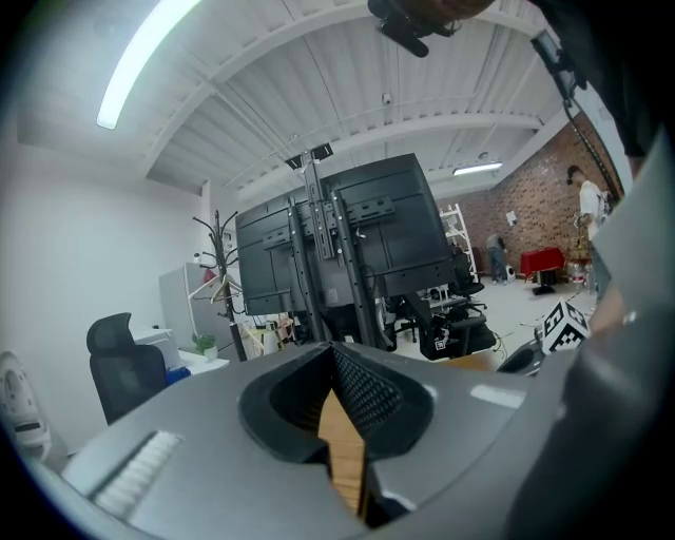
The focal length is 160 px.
The distance between the lens and pixel (229, 233) is 2.13 m.
Of the two, pixel (463, 259) and pixel (259, 282), the farther is pixel (463, 259).
Of pixel (467, 201) and pixel (375, 156), the more remote from the camera is pixel (467, 201).
